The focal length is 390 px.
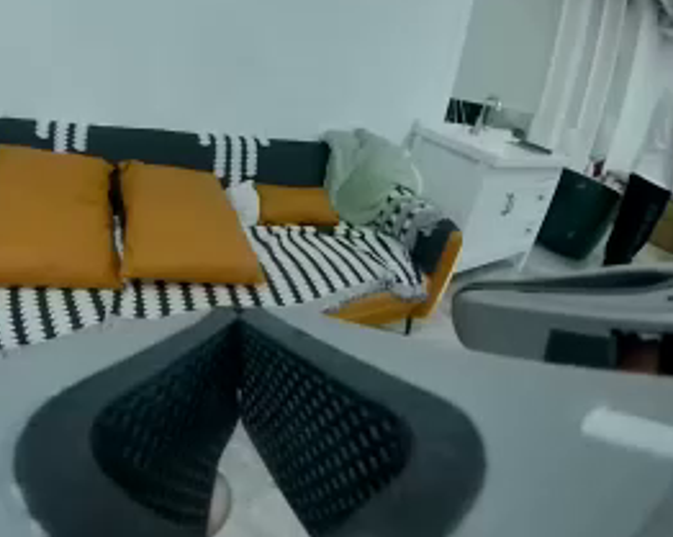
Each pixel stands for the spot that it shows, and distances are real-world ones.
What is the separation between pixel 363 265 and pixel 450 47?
1353 millimetres

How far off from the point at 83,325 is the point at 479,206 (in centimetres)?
173.7

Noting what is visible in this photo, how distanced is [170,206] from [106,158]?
340mm

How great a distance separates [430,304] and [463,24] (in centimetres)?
149.6

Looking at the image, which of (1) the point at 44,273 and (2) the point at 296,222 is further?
(2) the point at 296,222

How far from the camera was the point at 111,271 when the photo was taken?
2.989 feet

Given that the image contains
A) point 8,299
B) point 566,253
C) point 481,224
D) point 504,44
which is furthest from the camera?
point 566,253

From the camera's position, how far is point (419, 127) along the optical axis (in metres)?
2.006

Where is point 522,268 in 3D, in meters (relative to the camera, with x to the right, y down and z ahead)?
(1.272, 0.051, 2.747)

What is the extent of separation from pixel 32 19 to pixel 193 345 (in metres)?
1.379

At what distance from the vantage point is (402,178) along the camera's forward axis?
1714 mm

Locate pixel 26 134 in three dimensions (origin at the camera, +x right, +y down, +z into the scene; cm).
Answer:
(-100.8, -37.1, 96.3)

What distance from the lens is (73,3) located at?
2.765ft

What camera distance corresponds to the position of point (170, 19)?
3.468 ft

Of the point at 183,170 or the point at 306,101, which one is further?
the point at 306,101

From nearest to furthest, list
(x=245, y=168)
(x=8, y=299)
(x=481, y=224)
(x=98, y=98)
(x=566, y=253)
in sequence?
(x=8, y=299), (x=98, y=98), (x=245, y=168), (x=481, y=224), (x=566, y=253)

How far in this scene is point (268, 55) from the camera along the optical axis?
4.423 ft

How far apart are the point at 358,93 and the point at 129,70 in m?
1.052

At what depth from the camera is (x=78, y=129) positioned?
3.495ft

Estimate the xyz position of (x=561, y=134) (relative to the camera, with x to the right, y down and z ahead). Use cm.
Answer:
(205.2, -103.5, 325.6)

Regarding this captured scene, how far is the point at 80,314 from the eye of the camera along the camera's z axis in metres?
0.849

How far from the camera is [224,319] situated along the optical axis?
0.106 m

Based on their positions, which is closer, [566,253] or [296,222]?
[296,222]
